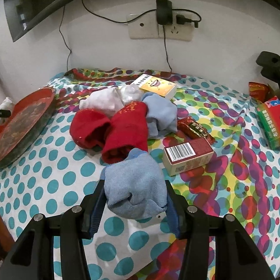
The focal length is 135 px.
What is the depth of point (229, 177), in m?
0.15
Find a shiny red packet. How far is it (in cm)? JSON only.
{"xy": [196, 129], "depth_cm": 18.8}
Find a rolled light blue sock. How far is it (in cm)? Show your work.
Position in the image: (134, 186)
Edge pixels: (104, 192), (163, 177)
Apparent span = sqrt((163 - 104)^2 + (192 - 177)^2) = 61 px
True span ≈ 4.7 cm
Distance = focal length * true span / apparent span = 135 * 4.7 / 61 = 10.4 cm
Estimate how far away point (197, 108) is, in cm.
24.5
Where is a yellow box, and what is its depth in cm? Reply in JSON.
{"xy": [156, 86], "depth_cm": 24.8}
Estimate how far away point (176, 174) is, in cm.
16.9
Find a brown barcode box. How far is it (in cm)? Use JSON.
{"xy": [187, 156], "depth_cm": 15.1}
